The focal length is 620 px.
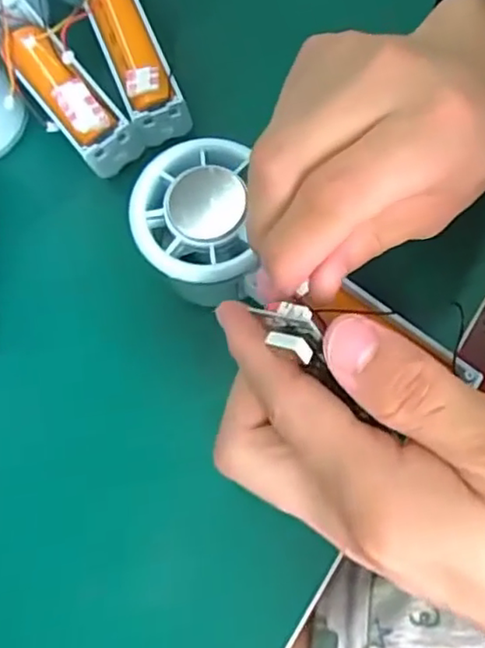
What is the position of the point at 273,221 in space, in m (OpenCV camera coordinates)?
(0.010, -0.033, 0.192)

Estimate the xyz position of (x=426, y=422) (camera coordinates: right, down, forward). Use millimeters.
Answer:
(51, 25, 173)

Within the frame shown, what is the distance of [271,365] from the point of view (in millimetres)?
200

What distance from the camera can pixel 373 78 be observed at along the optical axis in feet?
0.58

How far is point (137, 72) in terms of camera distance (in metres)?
0.29

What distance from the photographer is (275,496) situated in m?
0.21

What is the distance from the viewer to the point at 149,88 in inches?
11.38

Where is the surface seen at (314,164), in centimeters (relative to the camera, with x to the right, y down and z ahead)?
(2.2, -4.9, 18.1)

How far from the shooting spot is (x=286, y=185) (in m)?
0.18

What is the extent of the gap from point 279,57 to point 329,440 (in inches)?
15.55

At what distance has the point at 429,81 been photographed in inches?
6.92

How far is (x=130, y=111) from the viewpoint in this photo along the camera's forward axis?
28.7 centimetres

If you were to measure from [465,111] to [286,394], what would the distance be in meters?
0.10

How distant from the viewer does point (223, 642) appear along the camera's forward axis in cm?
29.0
